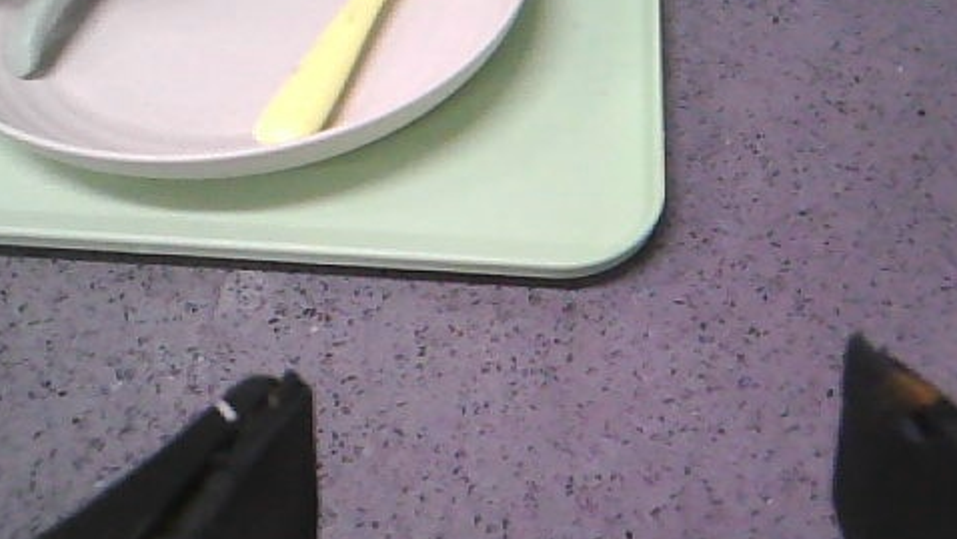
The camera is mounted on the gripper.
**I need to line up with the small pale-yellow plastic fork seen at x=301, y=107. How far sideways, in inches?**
4 inches left

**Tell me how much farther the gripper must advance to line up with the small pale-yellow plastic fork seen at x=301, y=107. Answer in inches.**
Around 9 inches

